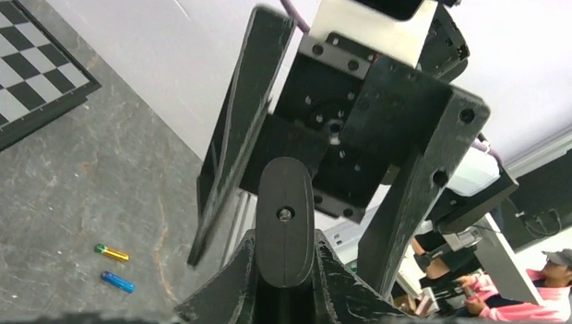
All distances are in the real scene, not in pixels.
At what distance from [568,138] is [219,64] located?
0.717 metres

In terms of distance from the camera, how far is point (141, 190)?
62.5cm

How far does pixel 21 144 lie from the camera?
49.1 cm

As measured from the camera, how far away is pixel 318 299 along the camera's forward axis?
8.2 cm

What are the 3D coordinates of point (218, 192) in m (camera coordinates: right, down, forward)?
(-0.029, 0.013, 0.169)

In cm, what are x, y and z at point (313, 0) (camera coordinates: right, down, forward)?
(4.8, -28.6, 72.5)

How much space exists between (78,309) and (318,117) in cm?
36.9

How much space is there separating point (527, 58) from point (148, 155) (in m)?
0.714

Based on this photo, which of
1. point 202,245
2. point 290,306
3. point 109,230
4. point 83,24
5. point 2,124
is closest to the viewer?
point 290,306

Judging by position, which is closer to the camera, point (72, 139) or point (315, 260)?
point (315, 260)

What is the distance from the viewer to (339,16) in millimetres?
210

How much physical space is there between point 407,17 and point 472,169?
0.977 feet

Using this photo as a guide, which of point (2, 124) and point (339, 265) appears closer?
point (339, 265)

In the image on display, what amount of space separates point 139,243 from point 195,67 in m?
0.376

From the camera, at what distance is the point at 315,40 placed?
20.8cm

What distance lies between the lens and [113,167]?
602 millimetres

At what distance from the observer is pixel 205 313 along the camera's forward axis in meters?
0.073

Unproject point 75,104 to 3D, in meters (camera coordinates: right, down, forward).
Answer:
(-0.312, -0.084, 0.596)

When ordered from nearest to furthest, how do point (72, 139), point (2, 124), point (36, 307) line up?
point (36, 307) → point (2, 124) → point (72, 139)

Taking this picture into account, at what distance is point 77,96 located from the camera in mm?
569

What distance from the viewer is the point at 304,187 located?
105mm

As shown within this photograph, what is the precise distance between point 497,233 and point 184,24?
89.5cm

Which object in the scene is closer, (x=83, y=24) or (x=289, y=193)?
(x=289, y=193)
